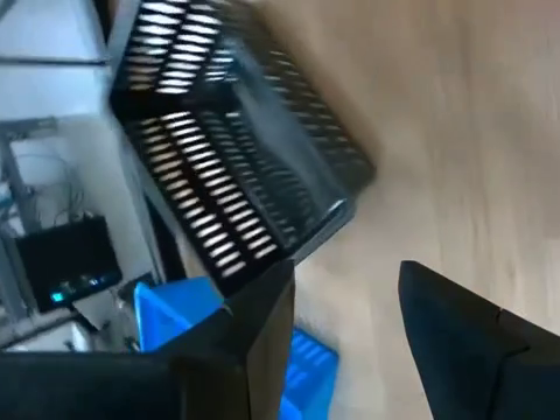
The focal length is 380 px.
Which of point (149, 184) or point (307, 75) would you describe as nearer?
point (307, 75)

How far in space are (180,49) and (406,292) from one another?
194 mm

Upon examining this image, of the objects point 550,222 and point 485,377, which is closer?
point 485,377

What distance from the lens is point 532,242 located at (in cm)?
14.7

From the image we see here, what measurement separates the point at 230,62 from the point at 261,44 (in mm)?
44

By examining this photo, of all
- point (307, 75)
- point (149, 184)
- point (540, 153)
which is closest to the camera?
point (540, 153)

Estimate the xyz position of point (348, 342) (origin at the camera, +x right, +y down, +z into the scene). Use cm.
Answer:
(4.4, 8.4, 23.5)

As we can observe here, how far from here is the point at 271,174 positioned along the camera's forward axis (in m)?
0.24

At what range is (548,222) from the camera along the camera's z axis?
14.1cm

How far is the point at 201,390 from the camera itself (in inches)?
1.53

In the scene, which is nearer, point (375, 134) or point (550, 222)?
point (550, 222)

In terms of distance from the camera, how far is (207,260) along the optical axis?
0.23m

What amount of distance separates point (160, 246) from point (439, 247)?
24.9 centimetres

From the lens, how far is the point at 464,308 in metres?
0.07

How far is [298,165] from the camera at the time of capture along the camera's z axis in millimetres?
223

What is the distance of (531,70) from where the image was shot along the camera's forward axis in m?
0.13

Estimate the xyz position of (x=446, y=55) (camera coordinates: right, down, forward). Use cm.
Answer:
(7.0, -6.6, 15.3)

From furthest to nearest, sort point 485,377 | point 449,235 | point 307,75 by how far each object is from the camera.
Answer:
point 307,75
point 449,235
point 485,377

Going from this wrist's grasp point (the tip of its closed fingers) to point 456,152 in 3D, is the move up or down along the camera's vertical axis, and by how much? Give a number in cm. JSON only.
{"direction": "up", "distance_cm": 4.6}

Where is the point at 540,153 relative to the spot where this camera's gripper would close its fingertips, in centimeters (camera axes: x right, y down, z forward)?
(8.0, -4.2, 3.0)

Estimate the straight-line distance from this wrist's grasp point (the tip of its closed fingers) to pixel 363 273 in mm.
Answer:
110

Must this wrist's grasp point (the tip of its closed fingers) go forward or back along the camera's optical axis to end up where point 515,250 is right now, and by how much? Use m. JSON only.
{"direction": "forward", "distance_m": 0.045}

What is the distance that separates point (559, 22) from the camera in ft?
0.41

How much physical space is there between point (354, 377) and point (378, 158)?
14.4cm

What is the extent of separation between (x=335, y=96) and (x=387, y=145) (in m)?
0.04

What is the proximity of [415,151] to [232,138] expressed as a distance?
0.13m

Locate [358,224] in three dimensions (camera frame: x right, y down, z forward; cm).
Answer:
(4.4, 0.8, 20.6)
